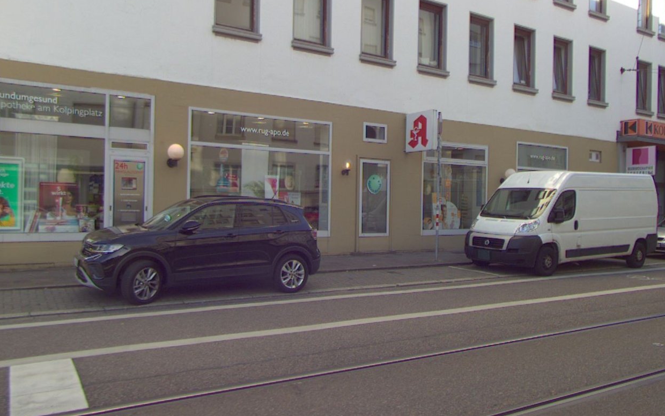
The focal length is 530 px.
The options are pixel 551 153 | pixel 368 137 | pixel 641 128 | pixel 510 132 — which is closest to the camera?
pixel 368 137

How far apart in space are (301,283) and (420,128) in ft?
22.3

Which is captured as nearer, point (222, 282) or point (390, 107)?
point (222, 282)

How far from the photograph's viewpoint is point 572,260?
14.3 metres

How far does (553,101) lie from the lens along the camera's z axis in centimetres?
1921

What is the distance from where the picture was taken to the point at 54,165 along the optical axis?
432 inches

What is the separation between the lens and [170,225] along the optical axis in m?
8.12

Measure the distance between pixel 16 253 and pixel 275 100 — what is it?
21.7 ft

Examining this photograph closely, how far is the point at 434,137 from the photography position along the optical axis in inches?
571

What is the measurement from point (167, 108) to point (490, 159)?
10596 millimetres

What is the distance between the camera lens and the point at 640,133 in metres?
20.9

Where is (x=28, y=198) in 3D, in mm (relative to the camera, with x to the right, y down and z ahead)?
(-6312, -195, 10719)

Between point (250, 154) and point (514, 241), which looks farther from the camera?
point (250, 154)

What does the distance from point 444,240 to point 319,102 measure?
5.85 metres

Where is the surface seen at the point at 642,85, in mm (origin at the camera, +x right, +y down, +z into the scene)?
(13050, -4980, 22744)

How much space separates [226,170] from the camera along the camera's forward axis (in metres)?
12.8

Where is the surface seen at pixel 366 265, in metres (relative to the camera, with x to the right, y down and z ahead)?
(0.76, 1.25, 11.92)

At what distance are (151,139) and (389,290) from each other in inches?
244

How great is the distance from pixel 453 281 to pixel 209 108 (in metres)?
6.85

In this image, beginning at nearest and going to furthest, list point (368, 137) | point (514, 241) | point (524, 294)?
point (524, 294), point (514, 241), point (368, 137)

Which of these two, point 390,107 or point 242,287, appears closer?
point 242,287

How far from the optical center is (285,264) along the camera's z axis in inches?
360

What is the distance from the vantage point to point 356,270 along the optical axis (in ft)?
37.2
